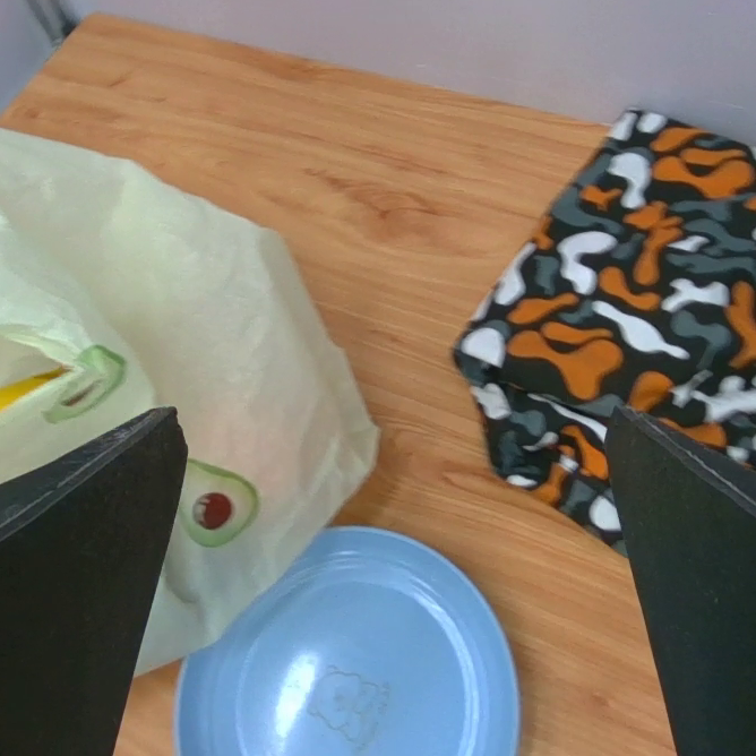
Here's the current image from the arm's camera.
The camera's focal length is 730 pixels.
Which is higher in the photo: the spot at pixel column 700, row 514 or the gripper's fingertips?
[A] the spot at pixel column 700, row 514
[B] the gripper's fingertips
B
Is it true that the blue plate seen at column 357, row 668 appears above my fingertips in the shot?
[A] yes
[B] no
B
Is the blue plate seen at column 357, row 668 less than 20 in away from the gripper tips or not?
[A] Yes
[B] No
A
